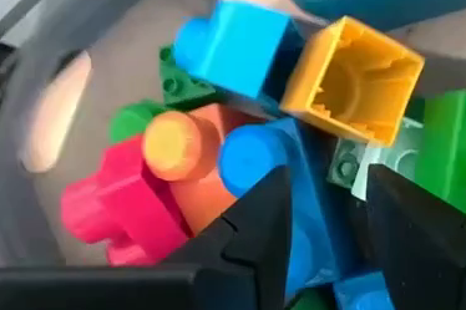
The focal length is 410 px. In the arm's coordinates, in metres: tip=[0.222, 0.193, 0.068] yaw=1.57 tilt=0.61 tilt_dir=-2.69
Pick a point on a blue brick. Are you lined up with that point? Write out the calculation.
Blue brick: at (304, 206)
Where the gripper would land, going straight down: (344, 179)
Error right in the image ≈ -0.012 m
Error up in the image ≈ -0.008 m
Image right, in the arm's axes = (cos(yaw), sin(yaw)) = (cos(1.57), sin(1.57)) = (0.001, 1.000)
Image up, in the arm's axes = (-sin(yaw), cos(yaw)) = (-1.000, 0.001)
Move = error right × image right + error up × image up = -0.012 × (0.001, 1.000) + (-0.008) × (-1.000, 0.001) = (0.008, -0.012) m
New position = tip + move = (0.222, 0.193) + (0.008, -0.012) = (0.230, 0.181) m
Length of the move = √(0.008² + (-0.012)²) = 0.014 m
Lined up (within 0.02 m)? 0.014 < 0.02, so yes
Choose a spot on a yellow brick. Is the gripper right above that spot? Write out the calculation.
Yellow brick: at (354, 81)
Where the gripper would land, going straight down: (344, 179)
Error right in the image ≈ 0.004 m
Error up in the image ≈ 0.035 m
Image right, in the arm's axes = (cos(yaw), sin(yaw)) = (cos(1.57), sin(1.57)) = (0.001, 1.000)
Image up, in the arm's axes = (-sin(yaw), cos(yaw)) = (-1.000, 0.001)
Move = error right × image right + error up × image up = 0.004 × (0.001, 1.000) + 0.035 × (-1.000, 0.001) = (-0.035, 0.004) m
New position = tip + move = (0.222, 0.193) + (-0.035, 0.004) = (0.187, 0.197) m
Length of the move = √((-0.035)² + 0.004²) = 0.035 m
Lined up (within 0.02 m)? 0.035 ≥ 0.02, so no
